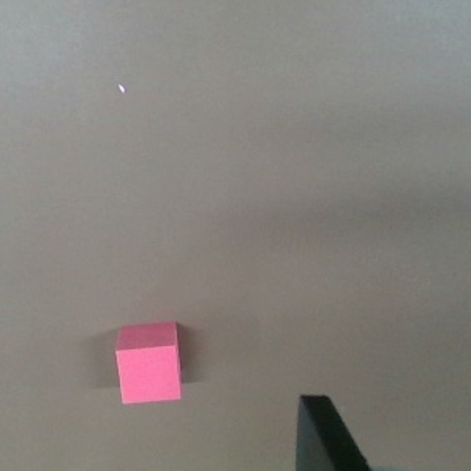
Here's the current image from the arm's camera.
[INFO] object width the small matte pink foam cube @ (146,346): 0.063 metres
